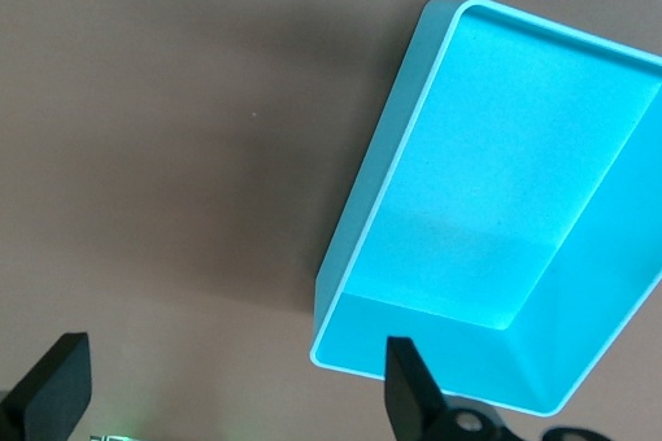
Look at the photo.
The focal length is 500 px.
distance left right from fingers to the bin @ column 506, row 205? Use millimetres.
234 mm right

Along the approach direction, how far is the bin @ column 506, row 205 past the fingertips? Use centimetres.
around 31.2 cm

